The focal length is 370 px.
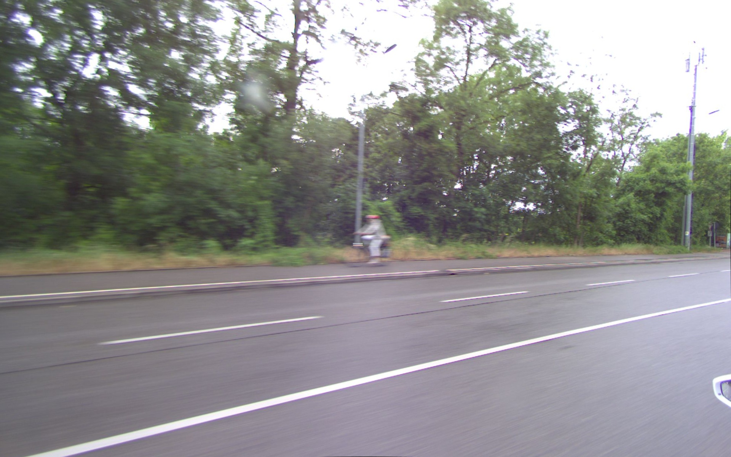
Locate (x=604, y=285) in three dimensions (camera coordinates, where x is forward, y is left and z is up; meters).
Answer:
(10.98, -6.93, -1.53)

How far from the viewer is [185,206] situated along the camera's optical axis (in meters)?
13.0

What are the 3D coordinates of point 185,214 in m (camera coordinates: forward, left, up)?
(13.23, 6.45, 0.58)

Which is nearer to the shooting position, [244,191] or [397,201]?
[244,191]

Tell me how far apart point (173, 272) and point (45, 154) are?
688 centimetres

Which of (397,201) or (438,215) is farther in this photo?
(438,215)

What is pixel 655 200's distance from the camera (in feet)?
102

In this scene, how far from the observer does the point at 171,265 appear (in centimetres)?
1094

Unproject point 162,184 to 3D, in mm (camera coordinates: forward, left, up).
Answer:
(12689, 6987, 1534)

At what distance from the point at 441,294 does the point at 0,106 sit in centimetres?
1290

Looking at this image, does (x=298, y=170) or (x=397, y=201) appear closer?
(x=298, y=170)

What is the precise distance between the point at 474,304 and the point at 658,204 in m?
32.0

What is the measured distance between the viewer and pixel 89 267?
9.96 m

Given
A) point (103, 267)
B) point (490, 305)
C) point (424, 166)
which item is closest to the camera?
point (490, 305)

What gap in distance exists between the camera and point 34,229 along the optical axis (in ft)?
38.8

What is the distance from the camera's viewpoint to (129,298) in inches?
302

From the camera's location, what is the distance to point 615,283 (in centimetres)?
1118

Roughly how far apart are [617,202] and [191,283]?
31972mm

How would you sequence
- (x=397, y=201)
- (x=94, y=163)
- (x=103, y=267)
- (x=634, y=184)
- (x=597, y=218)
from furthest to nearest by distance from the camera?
(x=634, y=184) > (x=597, y=218) > (x=397, y=201) > (x=94, y=163) > (x=103, y=267)

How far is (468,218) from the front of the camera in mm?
24468

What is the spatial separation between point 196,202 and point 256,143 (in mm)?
5662

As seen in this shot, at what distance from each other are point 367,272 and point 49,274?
8.09 metres

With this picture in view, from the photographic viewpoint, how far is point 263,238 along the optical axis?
549 inches
